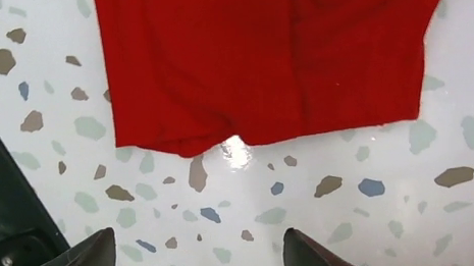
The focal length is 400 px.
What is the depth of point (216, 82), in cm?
21.2
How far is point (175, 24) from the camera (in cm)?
21.0
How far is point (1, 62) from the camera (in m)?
0.249
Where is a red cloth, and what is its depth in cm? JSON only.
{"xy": [262, 41], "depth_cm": 20.1}
